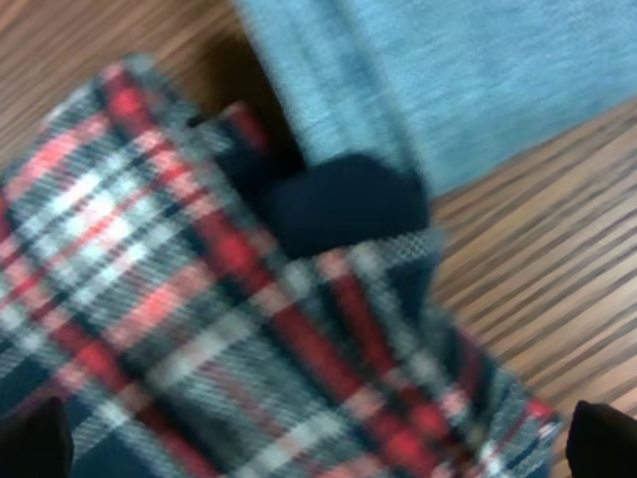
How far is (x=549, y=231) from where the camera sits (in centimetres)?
13.4

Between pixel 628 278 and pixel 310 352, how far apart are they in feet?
0.298

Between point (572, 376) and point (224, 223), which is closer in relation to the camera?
point (224, 223)

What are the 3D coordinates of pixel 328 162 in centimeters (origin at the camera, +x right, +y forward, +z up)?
(0.2, 10.2, 1.5)

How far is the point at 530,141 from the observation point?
10.6 cm

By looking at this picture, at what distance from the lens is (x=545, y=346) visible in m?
0.139

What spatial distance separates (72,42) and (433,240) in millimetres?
108

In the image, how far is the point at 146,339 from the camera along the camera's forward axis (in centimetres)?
10.3

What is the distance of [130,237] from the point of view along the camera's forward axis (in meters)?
0.102

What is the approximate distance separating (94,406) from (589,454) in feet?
0.309

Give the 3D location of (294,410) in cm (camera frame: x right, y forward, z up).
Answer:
(-0.5, 10.0, -3.3)

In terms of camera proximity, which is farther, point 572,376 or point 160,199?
point 572,376

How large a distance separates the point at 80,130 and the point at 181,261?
0.114ft

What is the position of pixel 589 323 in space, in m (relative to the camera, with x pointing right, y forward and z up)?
(0.073, 0.137, -0.023)

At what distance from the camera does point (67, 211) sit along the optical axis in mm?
105

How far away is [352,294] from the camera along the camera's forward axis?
10.0 cm

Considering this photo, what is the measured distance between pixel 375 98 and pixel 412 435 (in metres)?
0.065

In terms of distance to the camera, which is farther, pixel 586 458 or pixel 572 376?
pixel 572 376

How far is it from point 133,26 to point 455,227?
100 mm

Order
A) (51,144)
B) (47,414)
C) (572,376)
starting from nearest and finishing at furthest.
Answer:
(47,414) < (51,144) < (572,376)

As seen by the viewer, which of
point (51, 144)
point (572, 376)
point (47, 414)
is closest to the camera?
point (47, 414)

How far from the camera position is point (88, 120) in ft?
0.346

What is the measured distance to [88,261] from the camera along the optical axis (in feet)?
0.340
